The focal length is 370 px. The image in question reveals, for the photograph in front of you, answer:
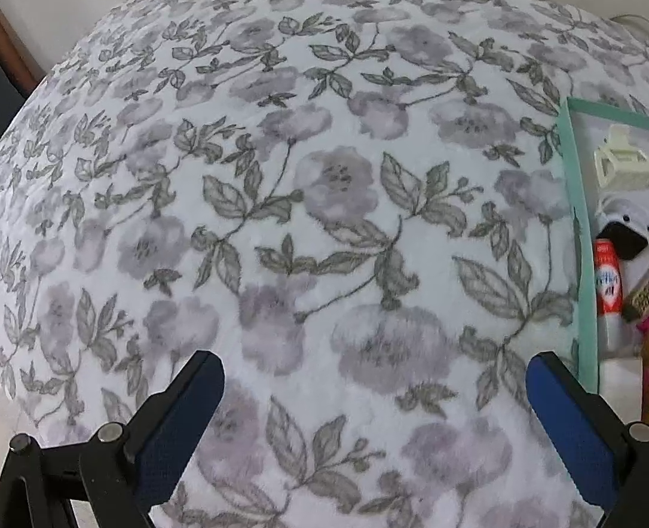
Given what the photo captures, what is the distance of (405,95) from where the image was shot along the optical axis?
291 millimetres

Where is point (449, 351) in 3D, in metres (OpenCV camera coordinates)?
(0.074, 0.053, 0.209)

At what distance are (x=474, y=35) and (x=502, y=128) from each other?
14.0 cm

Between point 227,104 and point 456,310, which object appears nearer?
point 456,310

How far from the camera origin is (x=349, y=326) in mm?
226

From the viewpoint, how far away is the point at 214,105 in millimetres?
329

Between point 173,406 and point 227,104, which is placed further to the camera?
point 227,104

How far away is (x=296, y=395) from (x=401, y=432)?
6.7 centimetres

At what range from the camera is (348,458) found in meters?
0.196

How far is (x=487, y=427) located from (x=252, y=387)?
0.146m

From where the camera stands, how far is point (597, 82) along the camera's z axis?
0.263 meters

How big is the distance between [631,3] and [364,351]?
1.883 ft

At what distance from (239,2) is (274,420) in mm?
517

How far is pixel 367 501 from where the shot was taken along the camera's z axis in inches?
7.20

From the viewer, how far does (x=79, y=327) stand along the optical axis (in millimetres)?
264

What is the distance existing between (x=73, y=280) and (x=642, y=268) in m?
0.472

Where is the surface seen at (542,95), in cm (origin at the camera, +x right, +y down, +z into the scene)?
(19.6, -15.6, 26.7)

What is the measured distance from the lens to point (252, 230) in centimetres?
26.5

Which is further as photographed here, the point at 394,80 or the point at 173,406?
the point at 394,80

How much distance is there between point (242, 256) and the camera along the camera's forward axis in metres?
0.258

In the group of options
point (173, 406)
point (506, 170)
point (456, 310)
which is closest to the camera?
point (173, 406)

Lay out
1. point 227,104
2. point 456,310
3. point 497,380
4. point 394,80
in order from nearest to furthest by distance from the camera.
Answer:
point 497,380, point 456,310, point 394,80, point 227,104

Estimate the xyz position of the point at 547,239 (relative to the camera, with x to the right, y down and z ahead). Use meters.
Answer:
(0.154, -0.016, 0.221)
